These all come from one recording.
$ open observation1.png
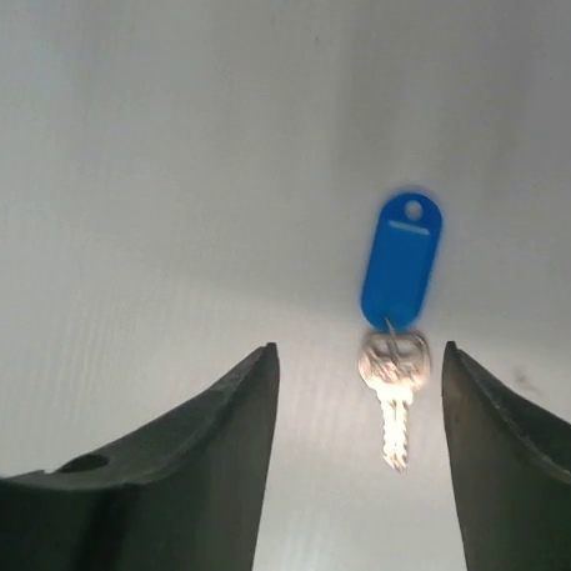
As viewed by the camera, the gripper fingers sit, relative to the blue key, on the left.
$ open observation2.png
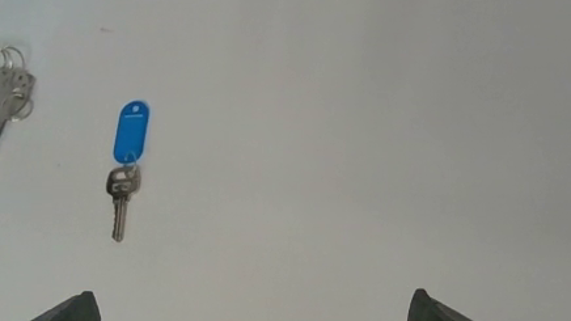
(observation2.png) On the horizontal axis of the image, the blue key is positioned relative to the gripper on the left.
